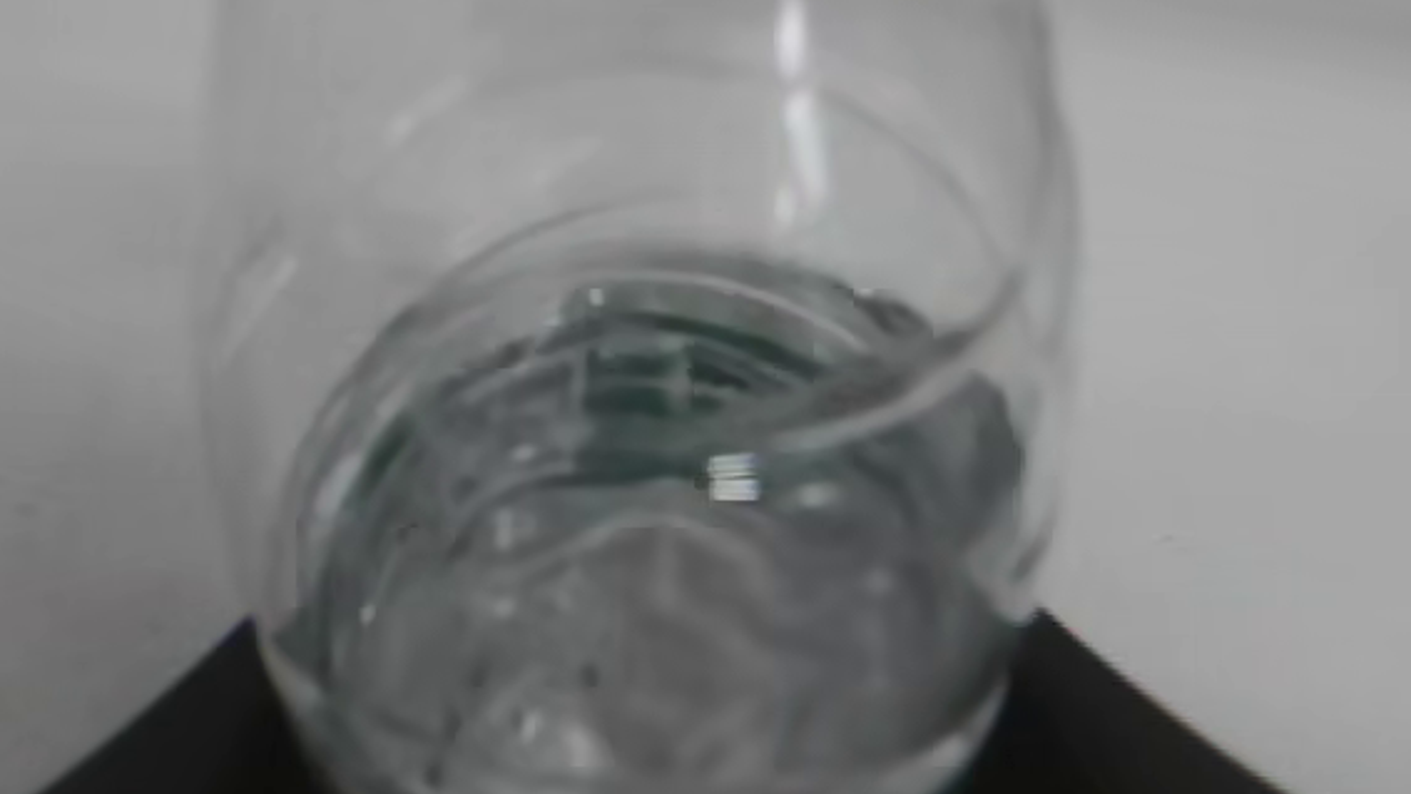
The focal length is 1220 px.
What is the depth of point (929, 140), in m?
0.296
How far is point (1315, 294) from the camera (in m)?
0.252
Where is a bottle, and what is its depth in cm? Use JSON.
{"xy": [546, 153], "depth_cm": 29.3}
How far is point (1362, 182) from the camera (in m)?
0.282
